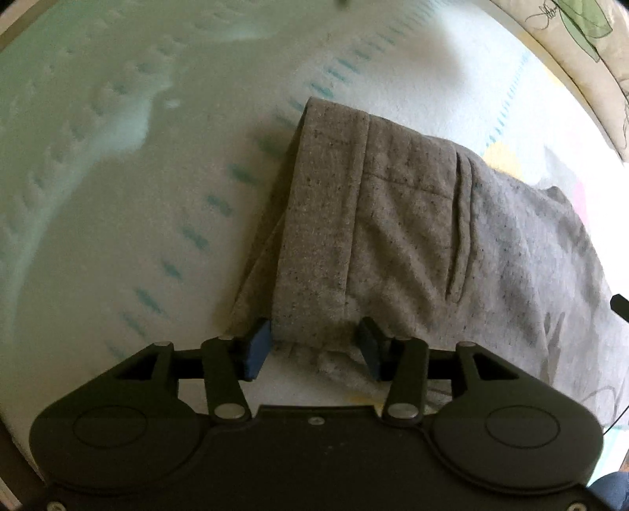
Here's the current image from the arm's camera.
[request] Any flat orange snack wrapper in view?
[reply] No.
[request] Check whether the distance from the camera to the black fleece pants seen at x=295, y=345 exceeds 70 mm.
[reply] Not in this picture.
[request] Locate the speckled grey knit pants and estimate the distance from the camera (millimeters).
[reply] x=400, y=235, 154 mm
